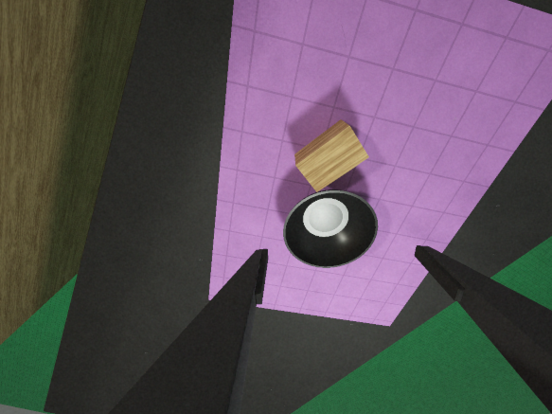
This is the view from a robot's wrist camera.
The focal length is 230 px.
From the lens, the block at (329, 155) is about 240 mm away.
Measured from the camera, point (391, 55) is 228 mm away.
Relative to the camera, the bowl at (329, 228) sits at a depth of 332 mm.
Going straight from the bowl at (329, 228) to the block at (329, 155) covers 129 mm.
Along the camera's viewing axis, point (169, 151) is 290 mm out.
